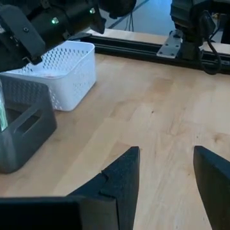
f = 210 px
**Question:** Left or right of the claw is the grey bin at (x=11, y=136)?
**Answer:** Left

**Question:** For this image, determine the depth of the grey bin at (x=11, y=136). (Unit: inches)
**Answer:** 11.2 inches

